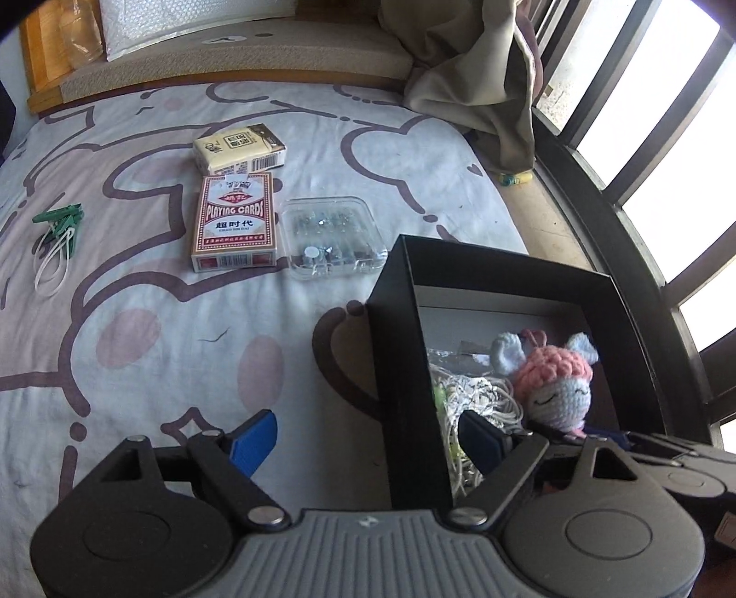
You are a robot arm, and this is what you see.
Input: What is the distance between the camera and the point at (534,217)? Use metres. A rough figure will do. Use a full sentence.
Output: The camera sees the point at (534,217) at a depth of 0.45 metres.
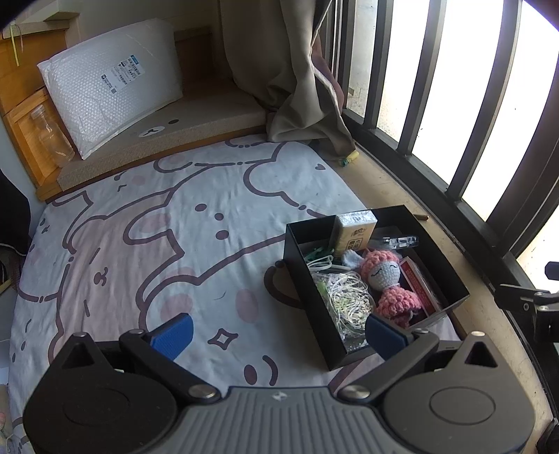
Input: What is the distance between the camera and the point at (59,301)? Use metres. A rough figure will do. Use a full sentence.
Output: The camera sees the point at (59,301) at a depth of 0.32 metres.
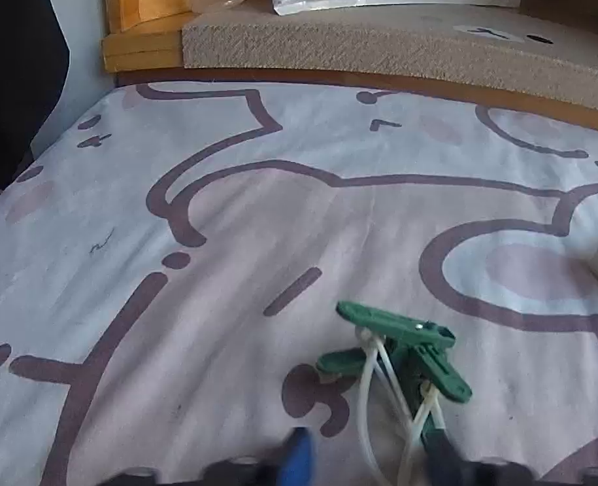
Input: What is the distance between the camera and the point at (156,415)? Use metres. A rough figure will do. Use a full sentence.
Output: The camera sees the point at (156,415) at a depth of 0.17 metres.
